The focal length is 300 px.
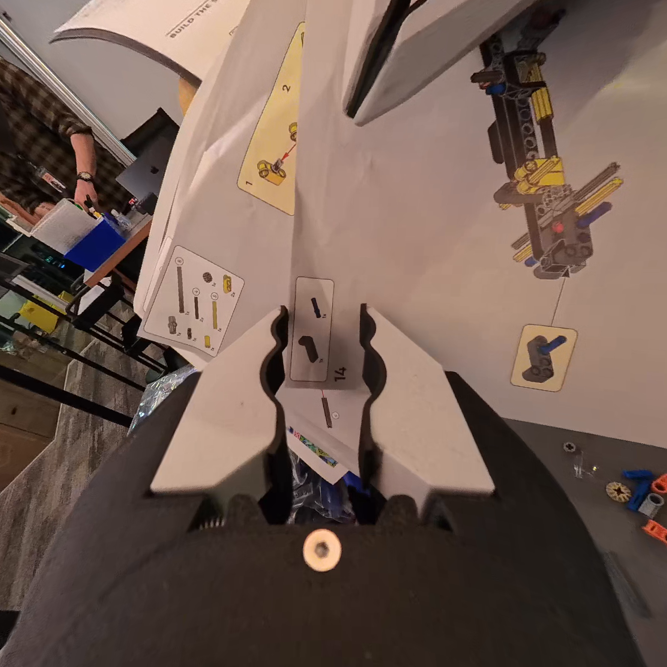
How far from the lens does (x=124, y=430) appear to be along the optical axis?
1913mm

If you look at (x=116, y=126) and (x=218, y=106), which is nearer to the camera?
(x=218, y=106)

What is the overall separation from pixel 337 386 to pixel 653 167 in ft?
0.490

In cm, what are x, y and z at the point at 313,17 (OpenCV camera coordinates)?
(-0.9, -13.0, 12.8)

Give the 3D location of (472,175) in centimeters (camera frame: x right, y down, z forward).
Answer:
(5.8, -6.6, 13.0)

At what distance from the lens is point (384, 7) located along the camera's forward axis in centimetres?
8.4

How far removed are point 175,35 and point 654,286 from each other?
0.264 m

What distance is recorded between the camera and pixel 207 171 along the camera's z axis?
6.16 inches

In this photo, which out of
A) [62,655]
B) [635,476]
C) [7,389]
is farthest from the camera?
[7,389]

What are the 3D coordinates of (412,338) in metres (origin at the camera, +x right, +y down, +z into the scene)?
(0.039, 0.003, 0.151)

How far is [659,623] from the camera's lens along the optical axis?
0.178 metres

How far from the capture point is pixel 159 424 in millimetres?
74

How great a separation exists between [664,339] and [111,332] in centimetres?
373.9

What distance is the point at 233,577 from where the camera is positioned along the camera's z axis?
0.045 m

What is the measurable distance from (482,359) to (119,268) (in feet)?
5.124

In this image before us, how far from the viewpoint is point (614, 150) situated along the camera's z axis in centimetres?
11.5

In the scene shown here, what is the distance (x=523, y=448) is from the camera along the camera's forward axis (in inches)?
2.78

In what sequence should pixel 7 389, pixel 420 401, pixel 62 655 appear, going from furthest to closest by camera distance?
pixel 7 389 → pixel 420 401 → pixel 62 655

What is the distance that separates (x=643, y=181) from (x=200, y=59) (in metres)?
0.212

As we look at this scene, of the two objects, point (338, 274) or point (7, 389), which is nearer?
point (338, 274)

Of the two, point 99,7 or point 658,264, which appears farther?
point 99,7

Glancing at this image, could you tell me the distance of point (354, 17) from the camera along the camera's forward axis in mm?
92

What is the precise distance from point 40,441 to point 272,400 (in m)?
3.320
